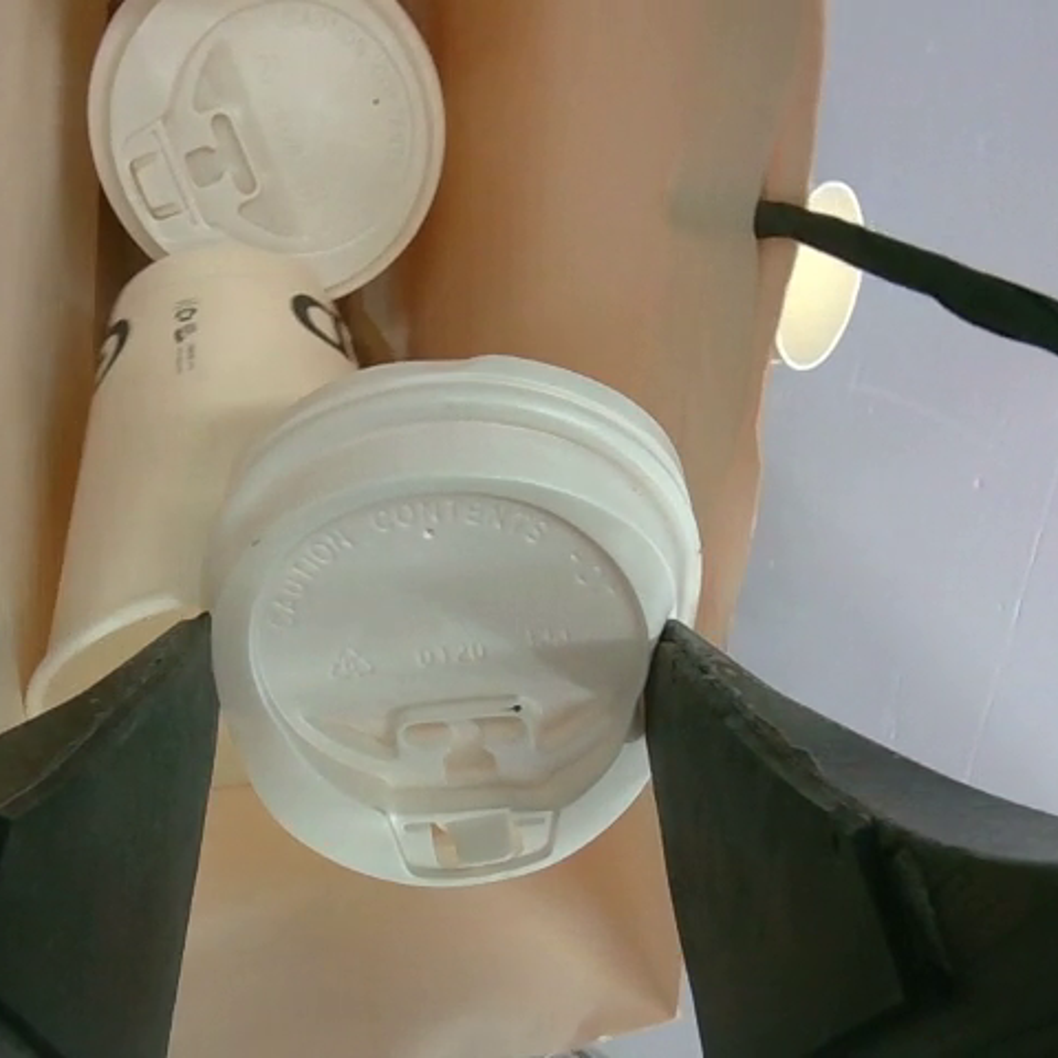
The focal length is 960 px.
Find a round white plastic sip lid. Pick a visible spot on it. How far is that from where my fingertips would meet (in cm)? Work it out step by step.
Where the fingertips would meet: pixel (432, 640), depth ≈ 15.0 cm
Round white plastic sip lid: pixel (457, 545), depth ≈ 13.4 cm
Ahead = object depth - fingertip depth = 13.4 - 15.0 = -1.6 cm
Right of the fingertips ≈ 0.4 cm
Down from the fingertips ≈ -1.5 cm
Distance = √(ahead² + right² + down²) = √((-1.6)² + 0.4² + (-1.5)²) = 2.2 cm
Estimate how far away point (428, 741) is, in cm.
14.9
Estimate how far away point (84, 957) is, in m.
0.09
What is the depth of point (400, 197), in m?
0.25
